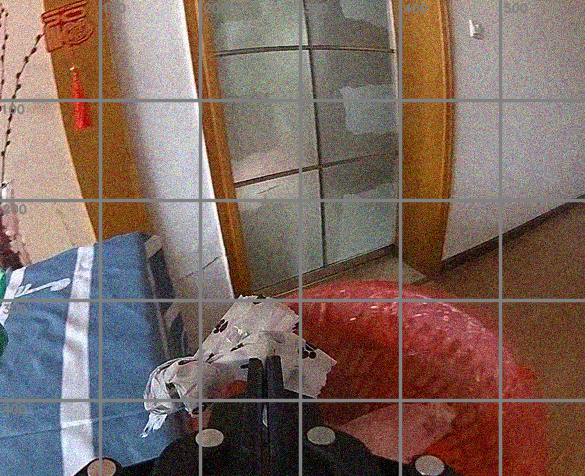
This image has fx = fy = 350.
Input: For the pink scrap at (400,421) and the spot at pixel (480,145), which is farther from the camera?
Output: The spot at pixel (480,145)
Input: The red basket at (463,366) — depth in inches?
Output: About 12.1 inches
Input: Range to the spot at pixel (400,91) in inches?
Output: About 57.4 inches
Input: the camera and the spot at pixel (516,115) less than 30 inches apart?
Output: No
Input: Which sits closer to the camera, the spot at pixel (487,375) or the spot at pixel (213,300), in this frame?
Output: The spot at pixel (487,375)
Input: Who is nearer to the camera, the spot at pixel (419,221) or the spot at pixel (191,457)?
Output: The spot at pixel (191,457)
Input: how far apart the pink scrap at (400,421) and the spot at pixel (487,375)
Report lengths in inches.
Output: About 5.0 inches
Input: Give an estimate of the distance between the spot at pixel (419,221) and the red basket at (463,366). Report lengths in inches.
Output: About 54.5 inches
